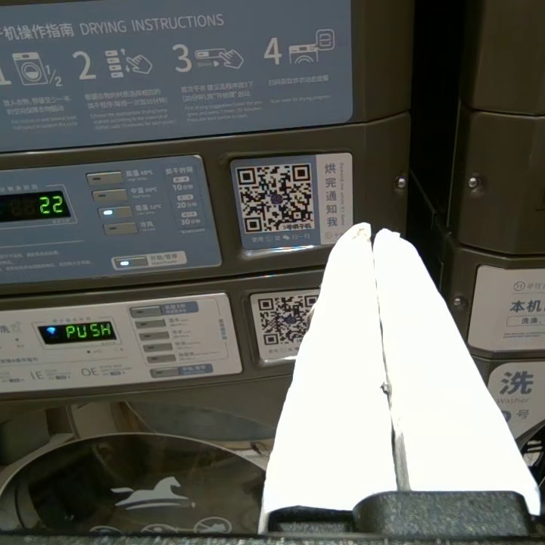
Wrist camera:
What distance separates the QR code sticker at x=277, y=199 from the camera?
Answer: 0.426 metres.
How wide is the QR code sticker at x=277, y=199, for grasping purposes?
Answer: 0.062 metres.
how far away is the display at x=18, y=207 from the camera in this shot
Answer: 0.408 metres.
